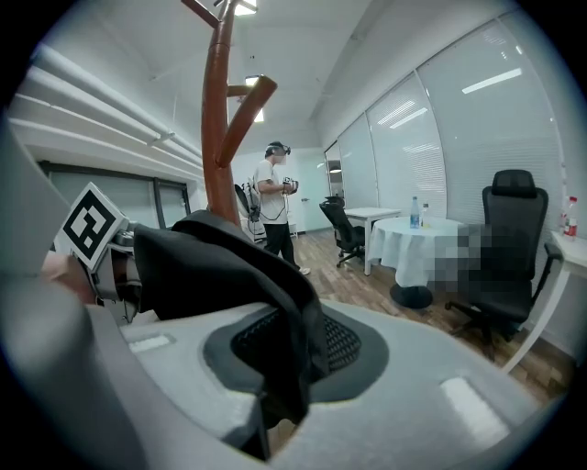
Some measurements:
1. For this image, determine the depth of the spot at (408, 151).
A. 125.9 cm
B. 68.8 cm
A.
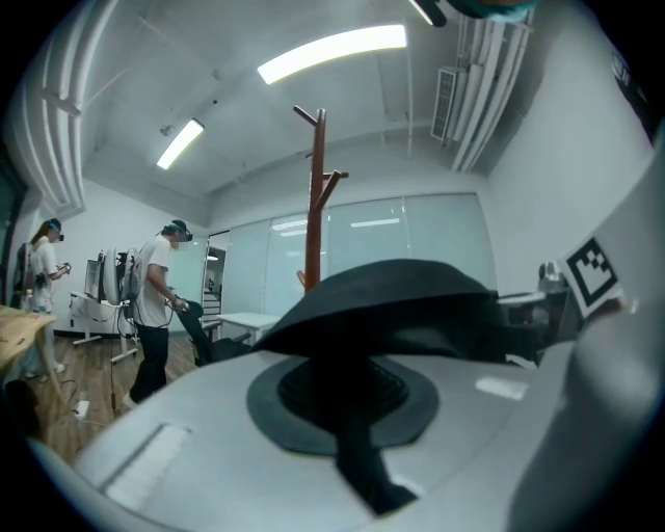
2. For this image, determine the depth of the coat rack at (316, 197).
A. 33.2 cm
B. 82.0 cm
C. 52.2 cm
A.
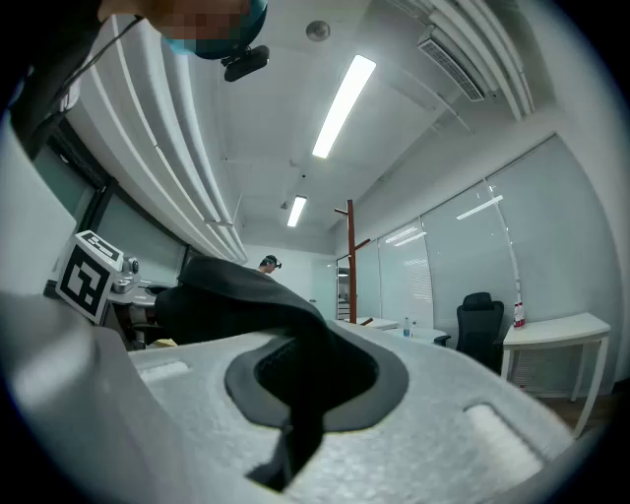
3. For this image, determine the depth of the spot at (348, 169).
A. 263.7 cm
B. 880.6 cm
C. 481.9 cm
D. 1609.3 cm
A.
